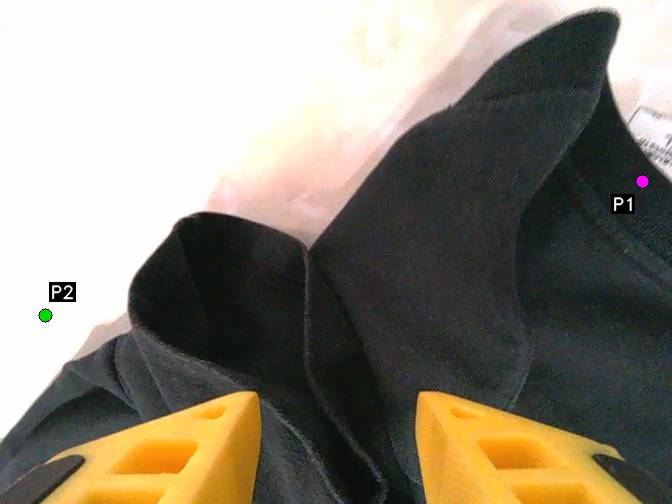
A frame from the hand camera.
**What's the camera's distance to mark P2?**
28 cm

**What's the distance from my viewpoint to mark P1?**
14 cm

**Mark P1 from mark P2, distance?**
34 cm

